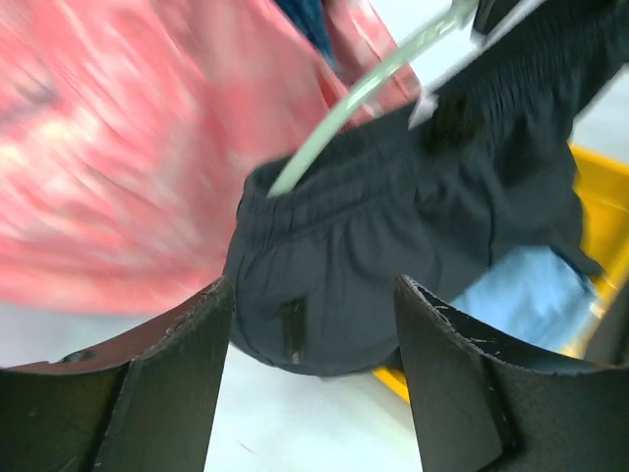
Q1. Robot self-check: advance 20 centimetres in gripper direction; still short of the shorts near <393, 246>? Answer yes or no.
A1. No.

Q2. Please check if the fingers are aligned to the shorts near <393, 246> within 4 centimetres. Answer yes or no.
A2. No.

